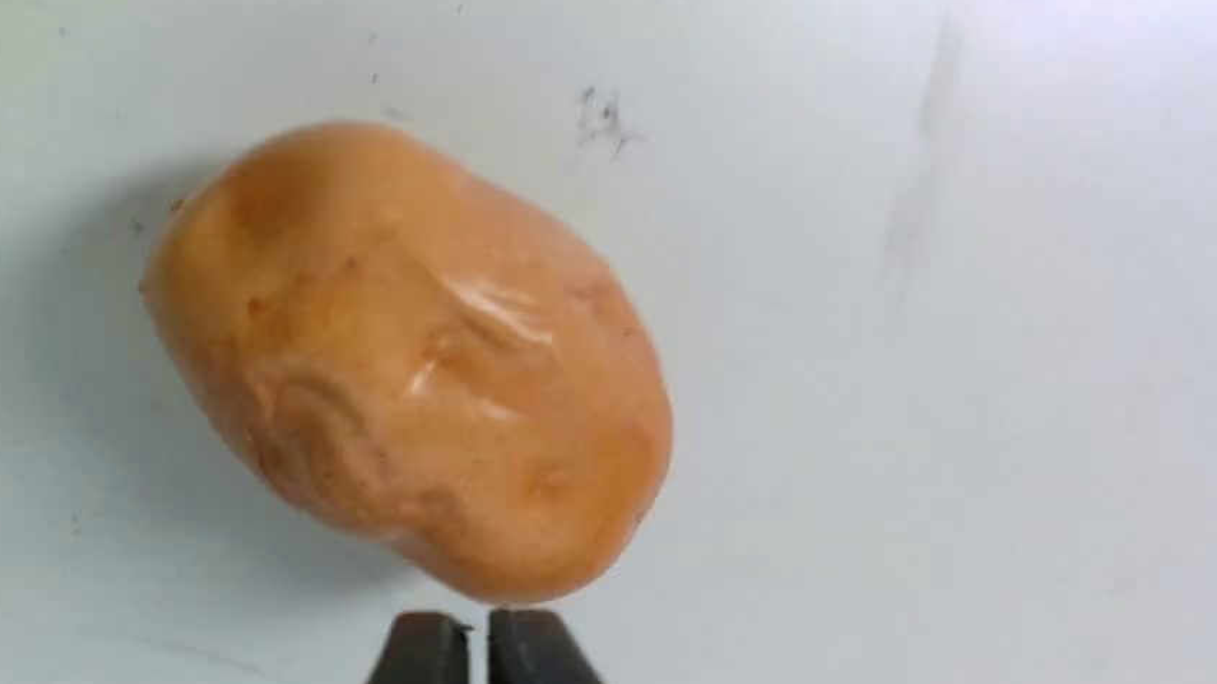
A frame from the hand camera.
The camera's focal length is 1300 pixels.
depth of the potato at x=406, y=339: 0.207 meters
